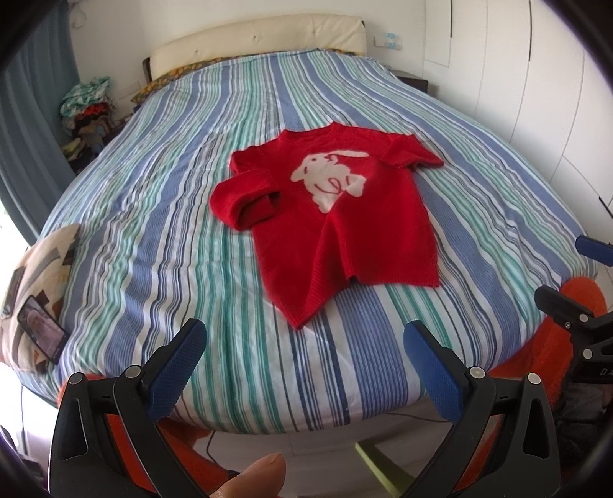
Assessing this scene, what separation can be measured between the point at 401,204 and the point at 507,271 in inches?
8.69

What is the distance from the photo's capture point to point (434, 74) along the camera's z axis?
55.72 inches

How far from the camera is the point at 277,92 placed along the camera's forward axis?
999 millimetres

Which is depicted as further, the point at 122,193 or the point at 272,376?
the point at 122,193

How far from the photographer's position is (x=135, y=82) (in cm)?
126.4

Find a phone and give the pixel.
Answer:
(42, 333)

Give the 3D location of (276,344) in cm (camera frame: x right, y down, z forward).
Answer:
(-3.0, 10.1, 25.1)

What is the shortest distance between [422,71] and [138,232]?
98.50 inches

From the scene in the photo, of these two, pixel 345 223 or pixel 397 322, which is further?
pixel 345 223

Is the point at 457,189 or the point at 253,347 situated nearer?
the point at 253,347

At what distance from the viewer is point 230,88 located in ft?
3.666

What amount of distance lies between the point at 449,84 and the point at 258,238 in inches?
82.86

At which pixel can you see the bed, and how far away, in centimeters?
(161, 215), 41.9 centimeters

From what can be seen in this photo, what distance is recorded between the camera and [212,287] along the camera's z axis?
307 millimetres

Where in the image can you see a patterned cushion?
[42, 276]

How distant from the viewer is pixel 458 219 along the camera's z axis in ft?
1.171

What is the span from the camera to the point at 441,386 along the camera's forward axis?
7.0cm

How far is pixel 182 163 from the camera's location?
552 mm

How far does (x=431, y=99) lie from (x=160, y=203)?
1125mm

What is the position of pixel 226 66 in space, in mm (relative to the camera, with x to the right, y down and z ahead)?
(-514, -1264, 1176)
